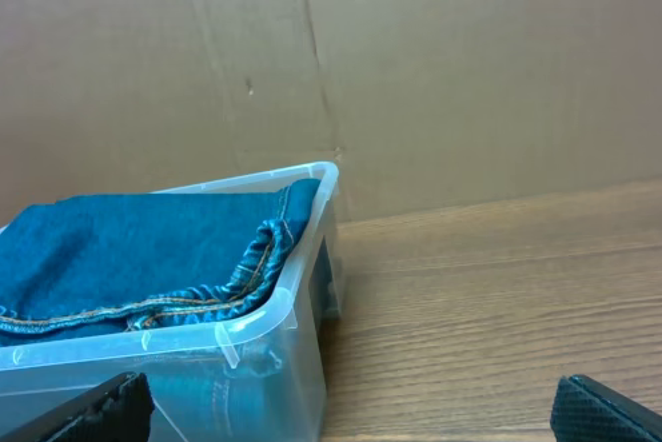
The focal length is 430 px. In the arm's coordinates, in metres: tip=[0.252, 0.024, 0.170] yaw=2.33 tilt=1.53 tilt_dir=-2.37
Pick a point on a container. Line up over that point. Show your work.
Container: at (231, 369)
Going straight down, the gripper lands: below the picture
Error right in the picture ≈ -0.084 m
Error up in the picture ≈ 0.110 m
Picture right, in the arm's axes = (cos(yaw), sin(yaw)) = (cos(2.33), sin(2.33)) = (-0.688, 0.725)
Picture up, in the arm's axes = (-sin(yaw), cos(yaw)) = (-0.725, -0.688)
Move = error right × picture right + error up × picture up = -0.084 × (-0.688, 0.725) + 0.110 × (-0.725, -0.688) = (-0.022, -0.137) m
Goal = tip + move = (0.252, 0.024) + (-0.022, -0.137) = (0.230, -0.113) m
Length of the move = √((-0.022)² + (-0.137)²) = 0.139 m
Lined up already (within 0.02 m)? 0.139 ≥ 0.02, so no
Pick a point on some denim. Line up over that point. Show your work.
Denim: at (104, 265)
Going straight down, the gripper lands: below the picture
Error right in the picture ≈ -0.220 m
Error up in the picture ≈ 0.235 m
Picture right, in the arm's axes = (cos(yaw), sin(yaw)) = (cos(2.33), sin(2.33)) = (-0.688, 0.725)
Picture up, in the arm's axes = (-sin(yaw), cos(yaw)) = (-0.725, -0.688)
Move = error right × picture right + error up × picture up = -0.220 × (-0.688, 0.725) + 0.235 × (-0.725, -0.688) = (-0.019, -0.321) m
Goal = tip + move = (0.252, 0.024) + (-0.019, -0.321) = (0.233, -0.297) m
Length of the move = √((-0.019)² + (-0.321)²) = 0.322 m
Lined up already (within 0.02 m)? 0.322 ≥ 0.02, so no
